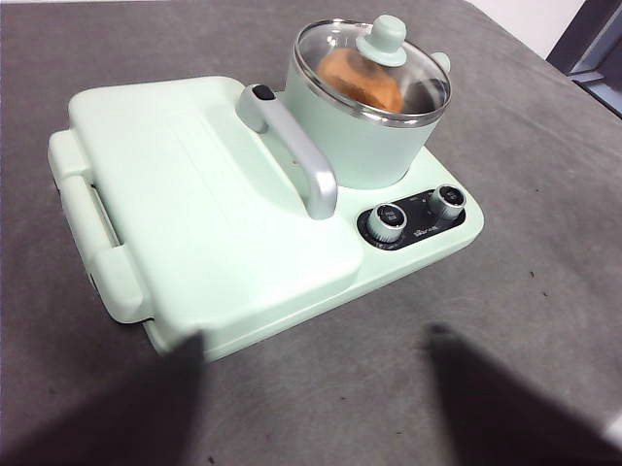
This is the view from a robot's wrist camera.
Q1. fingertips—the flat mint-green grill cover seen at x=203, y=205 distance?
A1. Around 23.7 centimeters

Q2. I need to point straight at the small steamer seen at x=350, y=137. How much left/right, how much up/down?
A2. Right by 2.7 centimeters / up by 1.4 centimeters

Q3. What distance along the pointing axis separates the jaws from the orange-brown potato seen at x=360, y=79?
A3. Around 33.5 centimeters

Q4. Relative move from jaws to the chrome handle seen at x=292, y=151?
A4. Left by 2.2 centimeters / up by 0.9 centimeters / forward by 24.6 centimeters

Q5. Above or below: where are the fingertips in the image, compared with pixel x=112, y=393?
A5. Above

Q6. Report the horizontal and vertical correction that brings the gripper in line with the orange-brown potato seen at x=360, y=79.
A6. Right by 3.8 centimeters / up by 6.2 centimeters

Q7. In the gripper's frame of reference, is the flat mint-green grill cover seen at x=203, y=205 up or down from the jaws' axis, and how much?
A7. Down by 2.7 centimeters

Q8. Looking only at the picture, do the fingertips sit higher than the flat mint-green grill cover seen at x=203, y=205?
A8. No

